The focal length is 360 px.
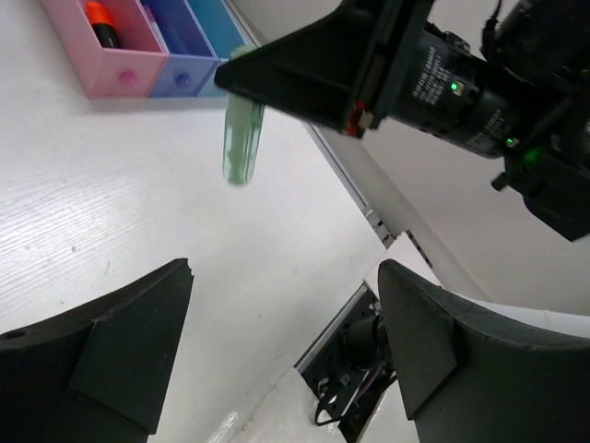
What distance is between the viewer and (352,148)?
713mm

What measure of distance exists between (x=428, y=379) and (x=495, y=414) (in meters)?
0.029

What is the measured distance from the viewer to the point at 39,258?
1.024 ft

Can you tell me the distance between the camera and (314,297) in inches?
19.61

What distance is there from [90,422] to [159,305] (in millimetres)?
42

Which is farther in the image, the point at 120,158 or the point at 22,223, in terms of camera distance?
the point at 120,158

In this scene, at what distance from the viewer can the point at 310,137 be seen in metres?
0.650

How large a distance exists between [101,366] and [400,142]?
2.144 ft

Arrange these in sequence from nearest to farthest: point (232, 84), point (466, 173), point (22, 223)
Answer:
point (232, 84) → point (22, 223) → point (466, 173)

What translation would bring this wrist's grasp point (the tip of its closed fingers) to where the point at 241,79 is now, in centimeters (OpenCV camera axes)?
(-2.6, -9.9, 5.4)

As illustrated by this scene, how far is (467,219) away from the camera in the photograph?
653 millimetres

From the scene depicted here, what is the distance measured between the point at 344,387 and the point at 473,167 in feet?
1.378

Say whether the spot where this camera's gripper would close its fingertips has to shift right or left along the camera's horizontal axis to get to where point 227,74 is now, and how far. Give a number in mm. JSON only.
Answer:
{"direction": "left", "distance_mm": 34}

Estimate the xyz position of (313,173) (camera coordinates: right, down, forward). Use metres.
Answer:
(0.028, -0.089, 0.613)

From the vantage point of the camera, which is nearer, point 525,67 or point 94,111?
point 525,67

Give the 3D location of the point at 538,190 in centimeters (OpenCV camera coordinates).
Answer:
(15.4, -2.3, 22.8)

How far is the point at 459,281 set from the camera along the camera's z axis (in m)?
0.706

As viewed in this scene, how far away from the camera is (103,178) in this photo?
14.91 inches

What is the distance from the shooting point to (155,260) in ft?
1.240

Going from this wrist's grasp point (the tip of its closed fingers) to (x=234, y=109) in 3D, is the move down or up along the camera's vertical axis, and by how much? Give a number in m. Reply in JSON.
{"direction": "up", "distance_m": 0.086}

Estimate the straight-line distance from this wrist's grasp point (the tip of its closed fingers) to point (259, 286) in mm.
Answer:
306

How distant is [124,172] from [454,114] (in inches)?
13.25

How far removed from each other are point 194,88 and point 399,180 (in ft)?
1.325

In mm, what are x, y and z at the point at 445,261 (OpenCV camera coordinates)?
(291, 68, 706)

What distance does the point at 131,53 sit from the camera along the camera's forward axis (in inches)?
14.71

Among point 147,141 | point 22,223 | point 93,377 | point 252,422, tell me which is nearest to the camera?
point 93,377

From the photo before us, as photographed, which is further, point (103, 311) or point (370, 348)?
point (370, 348)
